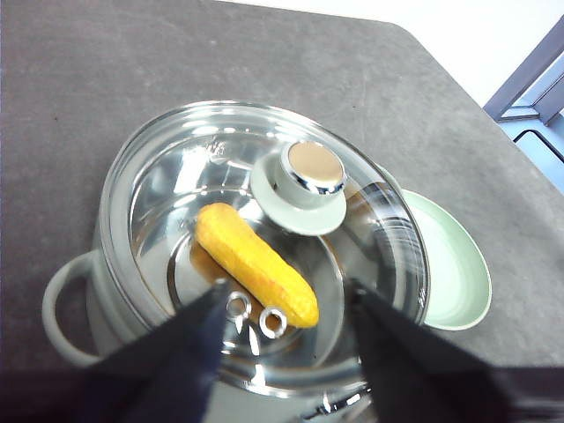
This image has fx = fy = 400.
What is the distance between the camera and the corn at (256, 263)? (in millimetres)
326 mm

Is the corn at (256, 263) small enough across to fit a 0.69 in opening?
nope

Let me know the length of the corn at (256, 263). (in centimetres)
13.4 cm

